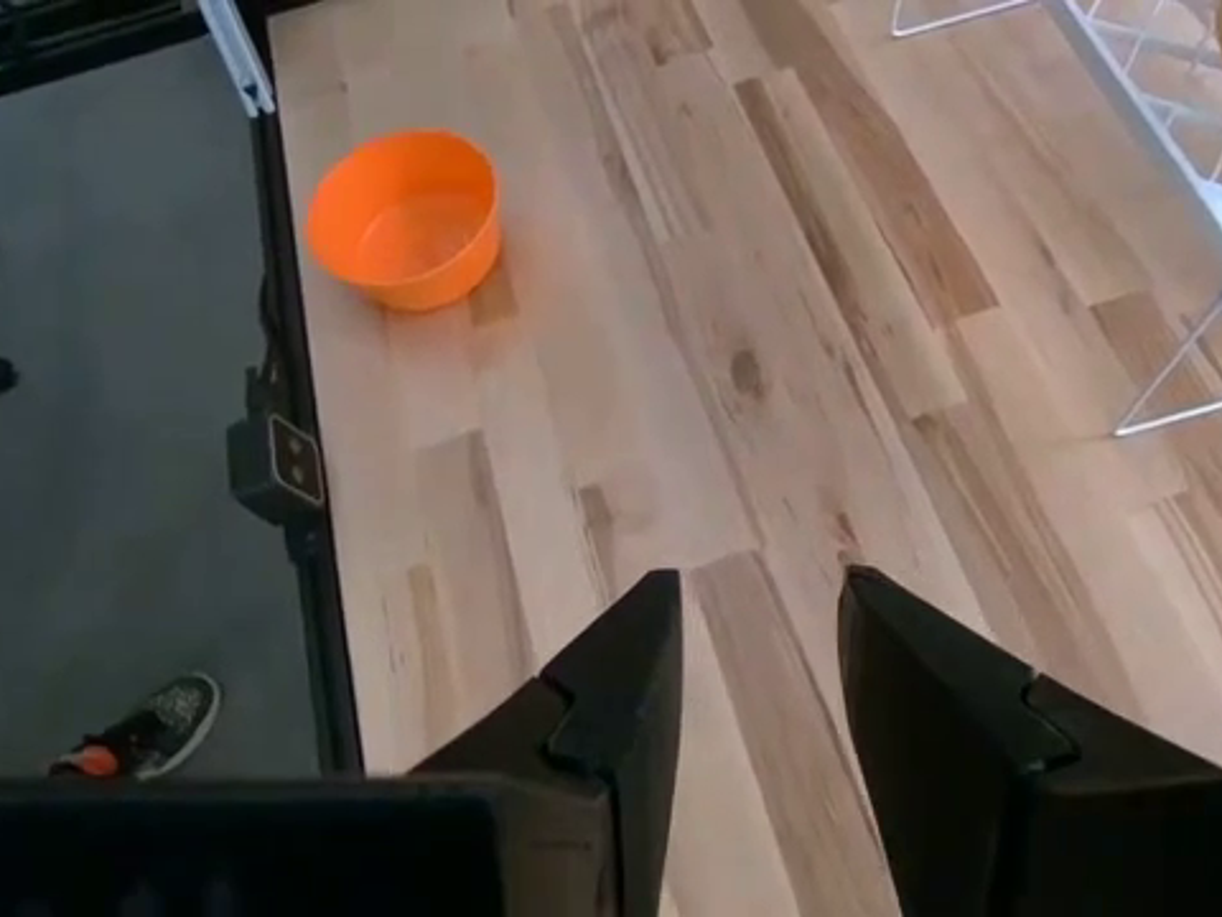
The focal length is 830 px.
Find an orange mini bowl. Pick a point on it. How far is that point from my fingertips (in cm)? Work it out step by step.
Where the fingertips would meet: pixel (774, 599), depth ≈ 10.9 cm
Orange mini bowl: pixel (406, 199), depth ≈ 54.4 cm
Forward = object depth − fingertip depth = 54.4 − 10.9 = 43.5 cm
Right of the fingertips ≈ -20.1 cm
Down from the fingertips ≈ -18.9 cm
Distance = √(forward² + right² + down²) = √(43.5² + (-20.1)² + (-18.9)²) = 51.5 cm
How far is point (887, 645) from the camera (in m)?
0.084
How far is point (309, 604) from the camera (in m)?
0.443
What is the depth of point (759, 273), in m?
0.505
